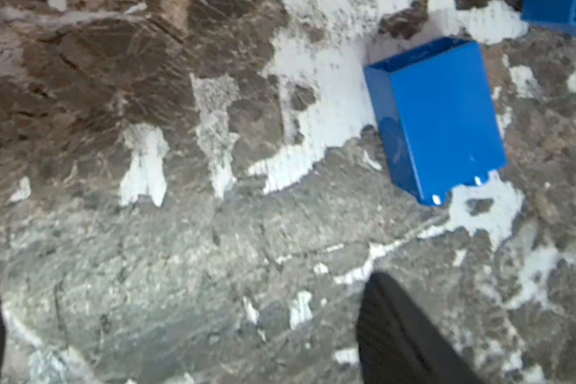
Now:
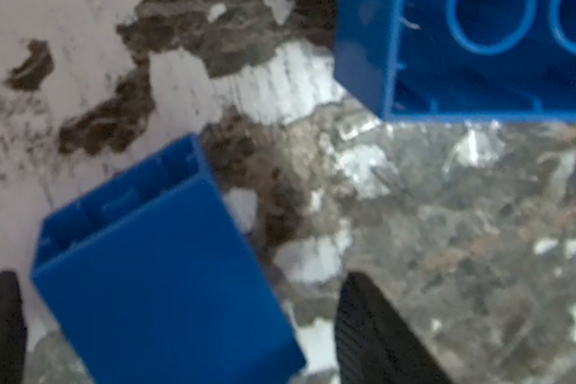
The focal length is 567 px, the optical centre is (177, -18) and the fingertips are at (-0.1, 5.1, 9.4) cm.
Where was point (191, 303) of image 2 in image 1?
[461, 109]
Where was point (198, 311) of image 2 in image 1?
[463, 115]
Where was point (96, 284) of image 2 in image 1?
[419, 88]
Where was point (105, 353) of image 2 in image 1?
[416, 127]
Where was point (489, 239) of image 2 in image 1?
out of view
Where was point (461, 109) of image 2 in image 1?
out of view
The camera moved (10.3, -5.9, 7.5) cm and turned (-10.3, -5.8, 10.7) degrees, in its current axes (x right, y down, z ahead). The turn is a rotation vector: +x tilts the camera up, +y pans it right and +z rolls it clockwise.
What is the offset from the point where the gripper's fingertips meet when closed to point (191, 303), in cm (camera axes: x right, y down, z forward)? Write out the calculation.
Match in image 1: (461, 109)
Lens distortion: small
With the camera's turn undone = (461, 109) rotated by (10.3, 5.8, -10.7) degrees = (542, -52)
Shift in y = -52 - 303 = -355 px
Pixels from centre = -52 - (-18) = -34 px
Depth = (focal length · move down - pixels from centre · move ahead) / shift = (567 · (-5.9) - (-34) · 7.5) / (-355) = (-3345.3 - (-255)) / (-355) = -3090.3 / (-355) = 8.7 cm
Right of the camera ≈ 0.2 cm
Down from the camera ≈ 4.6 cm
Offset = (right, down, depth) - fingertips = (0.2, 4.6, 8.7) - (-0.1, 5.1, 9.4) = (0.3, -0.5, -0.7) cm
If I closed now, would that point be between the fingertips? yes
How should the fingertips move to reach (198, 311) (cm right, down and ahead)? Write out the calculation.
Match in image 1: (463, 115)
Lens distortion: small
With the camera's turn undone = (463, 115) rotated by (10.3, 5.8, -10.7) degrees = (544, -47)
Shift in y = -47 - 311 = -358 px
Pixels from centre = -47 - (-18) = -29 px
Depth = (focal length · move down - pixels from centre · move ahead) / shift = (567 · (-5.9) - (-29) · 7.5) / (-358) = (-3345.3 - (-217.5)) / (-358) = -3127.8 / (-358) = 8.7 cm
Right of the camera ≈ 0.3 cm
Down from the camera ≈ 4.8 cm
Offset = (right, down, depth) - fingertips = (0.3, 4.8, 8.7) - (-0.1, 5.1, 9.4) = (0.4, -0.3, -0.7) cm
If I closed now, would that point be between the fingertips? yes
